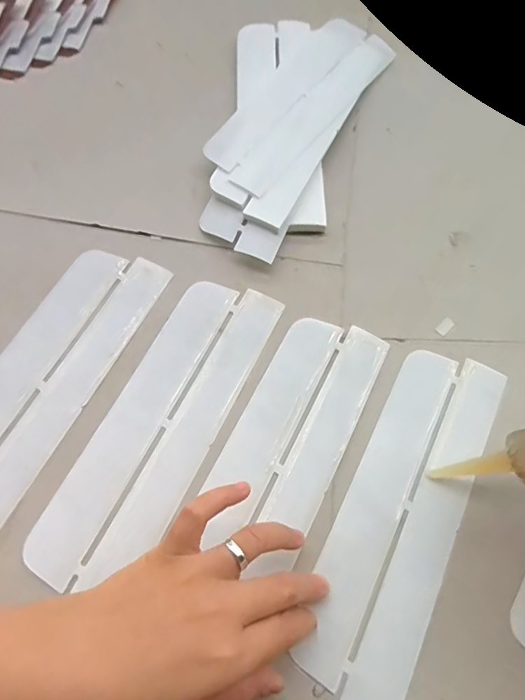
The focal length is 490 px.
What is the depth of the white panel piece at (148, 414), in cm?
31.5
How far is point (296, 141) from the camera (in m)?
0.40
